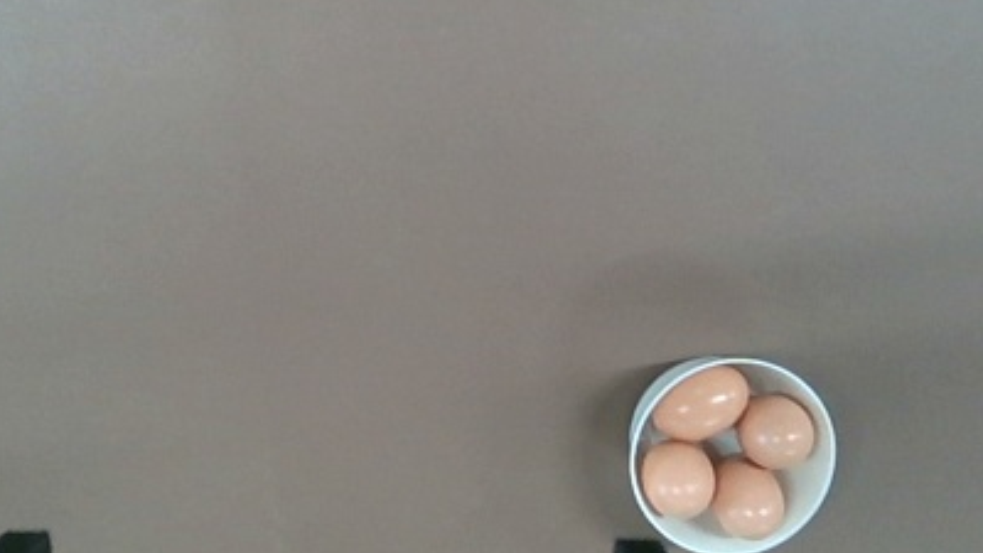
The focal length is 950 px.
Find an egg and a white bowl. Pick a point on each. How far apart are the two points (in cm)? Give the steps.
Egg: pixel (706, 404), depth: about 53.4 cm
White bowl: pixel (804, 480), depth: about 55.0 cm
Offset in the image plane: about 7.9 cm
Depth offset = 55.0 - 53.4 = 1.6 cm
Distance = sqrt(offset in the image plane^2 + depth offset^2) = sqrt(7.9^2 + 1.6^2) = 8.1 cm
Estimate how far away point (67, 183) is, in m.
0.555
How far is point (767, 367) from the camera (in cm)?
54.1
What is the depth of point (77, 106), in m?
0.549
